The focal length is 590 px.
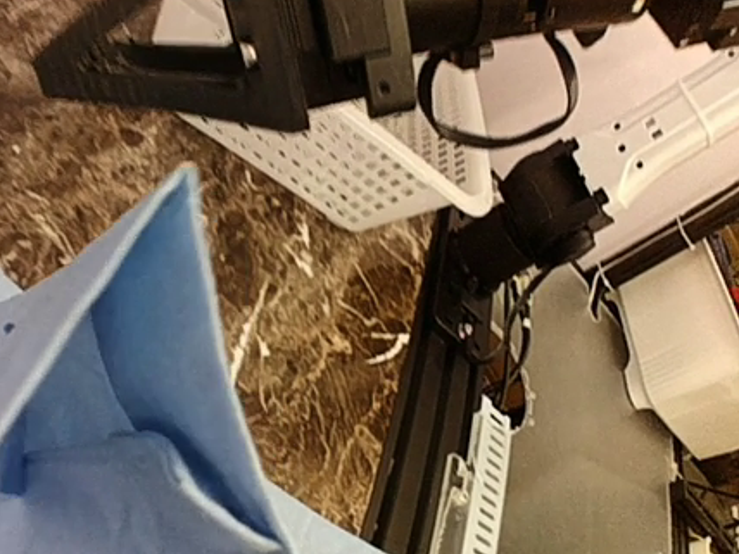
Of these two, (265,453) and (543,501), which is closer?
(265,453)

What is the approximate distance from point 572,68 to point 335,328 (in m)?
0.23

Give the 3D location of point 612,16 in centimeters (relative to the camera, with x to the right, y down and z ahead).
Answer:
(8.8, -9.0, 18.4)

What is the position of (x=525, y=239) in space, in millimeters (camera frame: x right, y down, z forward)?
(128, -31, 474)

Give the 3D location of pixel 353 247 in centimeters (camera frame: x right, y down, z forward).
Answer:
(-1.2, -2.2, 44.0)

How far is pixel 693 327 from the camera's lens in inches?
26.22

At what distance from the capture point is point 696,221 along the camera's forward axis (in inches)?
26.43

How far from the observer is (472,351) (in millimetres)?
474

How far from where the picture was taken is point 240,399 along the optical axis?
0.31m

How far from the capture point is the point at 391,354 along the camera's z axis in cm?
41.6

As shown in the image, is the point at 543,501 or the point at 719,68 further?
the point at 543,501

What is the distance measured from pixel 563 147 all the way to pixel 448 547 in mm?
300

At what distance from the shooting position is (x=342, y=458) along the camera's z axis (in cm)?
34.0

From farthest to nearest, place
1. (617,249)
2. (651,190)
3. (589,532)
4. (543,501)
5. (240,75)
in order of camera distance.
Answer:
(617,249), (651,190), (589,532), (543,501), (240,75)

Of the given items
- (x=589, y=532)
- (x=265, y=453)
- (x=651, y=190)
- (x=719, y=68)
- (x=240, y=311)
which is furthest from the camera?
(x=651, y=190)

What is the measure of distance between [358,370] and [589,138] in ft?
0.80

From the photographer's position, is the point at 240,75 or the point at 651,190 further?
the point at 651,190

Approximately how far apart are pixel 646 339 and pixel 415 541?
0.50m

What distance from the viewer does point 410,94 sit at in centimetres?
15.1

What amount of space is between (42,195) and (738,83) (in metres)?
0.46

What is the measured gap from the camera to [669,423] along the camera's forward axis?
736 millimetres

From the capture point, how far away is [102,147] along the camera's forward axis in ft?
1.04

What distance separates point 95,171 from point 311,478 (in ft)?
0.70
